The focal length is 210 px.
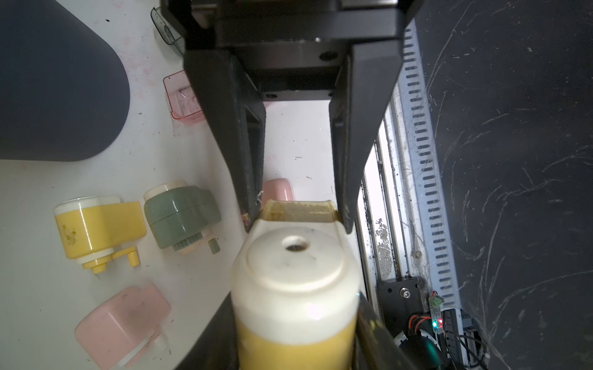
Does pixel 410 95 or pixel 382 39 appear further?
pixel 410 95

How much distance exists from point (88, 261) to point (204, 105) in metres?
0.280

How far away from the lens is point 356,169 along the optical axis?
92 mm

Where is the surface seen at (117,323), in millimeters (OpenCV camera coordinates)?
(-210, 153, 243)

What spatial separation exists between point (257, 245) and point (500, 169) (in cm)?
39.0

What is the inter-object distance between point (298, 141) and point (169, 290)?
0.949ft

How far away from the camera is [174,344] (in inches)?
12.44

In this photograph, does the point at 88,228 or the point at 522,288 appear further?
the point at 522,288

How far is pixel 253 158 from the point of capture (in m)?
0.111

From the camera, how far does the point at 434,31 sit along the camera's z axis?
0.304m

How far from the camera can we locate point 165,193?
23.4 cm

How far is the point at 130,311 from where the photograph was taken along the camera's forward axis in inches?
10.18

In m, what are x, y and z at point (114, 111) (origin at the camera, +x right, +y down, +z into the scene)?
(-0.256, -0.097, 0.291)

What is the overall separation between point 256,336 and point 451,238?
1.126 ft

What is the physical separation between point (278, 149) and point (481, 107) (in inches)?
11.98

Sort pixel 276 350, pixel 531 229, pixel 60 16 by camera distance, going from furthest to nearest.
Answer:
pixel 531 229
pixel 60 16
pixel 276 350

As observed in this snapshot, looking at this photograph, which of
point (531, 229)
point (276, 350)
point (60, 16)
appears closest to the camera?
point (276, 350)

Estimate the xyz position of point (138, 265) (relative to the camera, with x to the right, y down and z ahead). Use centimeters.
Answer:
(-24.2, 11.7, 31.6)

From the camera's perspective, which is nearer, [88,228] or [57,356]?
[88,228]

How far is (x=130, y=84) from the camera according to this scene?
31.4cm

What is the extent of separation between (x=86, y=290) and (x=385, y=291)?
453 mm

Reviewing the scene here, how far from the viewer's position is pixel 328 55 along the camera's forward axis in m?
0.083

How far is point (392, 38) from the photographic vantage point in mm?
72
